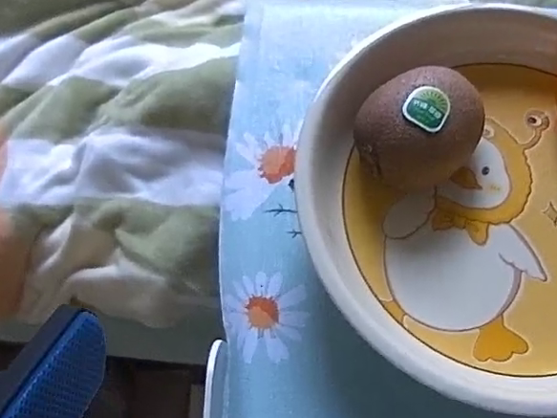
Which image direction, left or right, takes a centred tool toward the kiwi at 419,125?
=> right
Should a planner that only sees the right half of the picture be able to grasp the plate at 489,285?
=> yes
